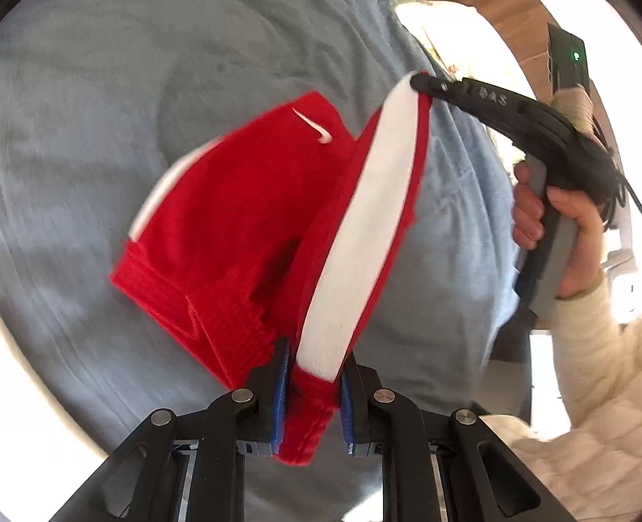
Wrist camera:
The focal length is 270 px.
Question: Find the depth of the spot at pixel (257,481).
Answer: 19.1 cm

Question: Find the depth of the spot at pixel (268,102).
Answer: 24.9 cm

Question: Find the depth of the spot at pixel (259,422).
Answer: 6.7 cm

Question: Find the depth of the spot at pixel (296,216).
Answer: 23.9 cm

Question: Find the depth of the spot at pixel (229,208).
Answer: 21.0 cm

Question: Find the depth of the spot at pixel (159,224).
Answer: 17.7 cm

